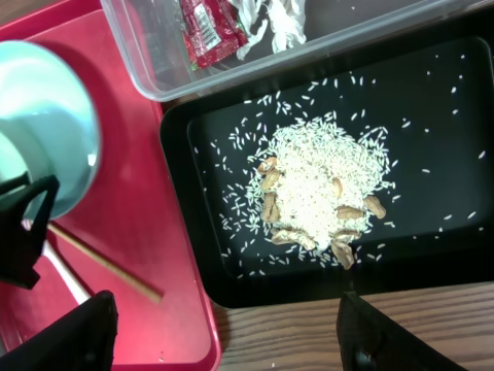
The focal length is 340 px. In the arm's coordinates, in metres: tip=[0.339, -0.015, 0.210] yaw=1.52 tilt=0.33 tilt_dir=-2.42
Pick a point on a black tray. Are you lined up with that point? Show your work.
Black tray: pixel (478, 51)
Spot straight below the gripper: (283, 180)
Error right in the image ≈ 0.139 m
Error up in the image ≈ 0.105 m
Image right, in the arm's axes = (cos(yaw), sin(yaw)) = (cos(1.52), sin(1.52)) = (0.051, 0.999)
Image up, in the arm's axes = (-sin(yaw), cos(yaw)) = (-0.999, 0.051)
Move = error right · image right + error up · image up = 0.139 · (0.051, 0.999) + 0.105 · (-0.999, 0.051) = (-0.098, 0.144) m
Target = tip + move = (0.339, -0.015) + (-0.098, 0.144) = (0.241, 0.129) m
Length of the move = √((-0.098)² + 0.144²) = 0.174 m
Lined up (within 0.02 m)? 0.174 ≥ 0.02, so no
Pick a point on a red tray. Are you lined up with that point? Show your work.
Red tray: pixel (125, 220)
Spot straight below the gripper: (283, 180)
Error right in the image ≈ -0.165 m
Error up in the image ≈ -0.053 m
Image right, in the arm's axes = (cos(yaw), sin(yaw)) = (cos(1.52), sin(1.52)) = (0.051, 0.999)
Image up, in the arm's axes = (-sin(yaw), cos(yaw)) = (-0.999, 0.051)
Move = error right · image right + error up · image up = -0.165 · (0.051, 0.999) + (-0.053) · (-0.999, 0.051) = (0.045, -0.168) m
Target = tip + move = (0.339, -0.015) + (0.045, -0.168) = (0.384, -0.183) m
Length of the move = √(0.045² + (-0.168)²) = 0.174 m
Lined up (within 0.02 m)? 0.174 ≥ 0.02, so no
